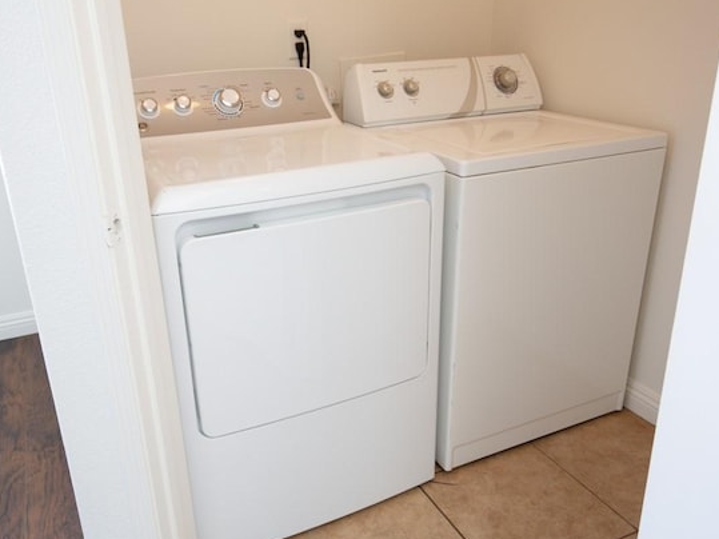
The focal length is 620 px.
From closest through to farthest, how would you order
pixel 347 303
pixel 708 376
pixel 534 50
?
pixel 708 376 → pixel 347 303 → pixel 534 50

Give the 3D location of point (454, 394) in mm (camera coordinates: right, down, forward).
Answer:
(246, 326, 1624)

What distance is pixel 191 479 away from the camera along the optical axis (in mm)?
1338

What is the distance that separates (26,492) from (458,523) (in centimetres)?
115

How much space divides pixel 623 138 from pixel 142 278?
49.4 inches

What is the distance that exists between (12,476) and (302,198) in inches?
47.4

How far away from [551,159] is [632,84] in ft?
1.61

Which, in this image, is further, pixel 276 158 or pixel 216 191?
pixel 276 158

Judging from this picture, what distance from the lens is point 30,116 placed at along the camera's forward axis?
81cm

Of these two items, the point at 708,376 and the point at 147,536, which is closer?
the point at 708,376

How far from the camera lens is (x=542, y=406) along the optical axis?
1.82 metres

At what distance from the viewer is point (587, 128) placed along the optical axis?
176 centimetres

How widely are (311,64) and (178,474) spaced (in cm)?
136

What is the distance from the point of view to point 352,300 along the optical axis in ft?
4.55

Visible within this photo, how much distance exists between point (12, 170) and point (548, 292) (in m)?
1.31

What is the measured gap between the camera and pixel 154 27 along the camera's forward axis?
1.79m

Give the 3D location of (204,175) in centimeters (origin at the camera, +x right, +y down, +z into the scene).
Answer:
(-32, -19, 126)

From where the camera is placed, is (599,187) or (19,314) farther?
(19,314)

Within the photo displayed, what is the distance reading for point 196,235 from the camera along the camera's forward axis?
3.96ft

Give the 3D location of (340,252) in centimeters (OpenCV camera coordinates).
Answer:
(-4, -4, 133)

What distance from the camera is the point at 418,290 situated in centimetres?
147

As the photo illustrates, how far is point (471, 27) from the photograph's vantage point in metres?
2.24

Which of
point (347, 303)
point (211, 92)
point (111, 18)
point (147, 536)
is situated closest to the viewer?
point (111, 18)
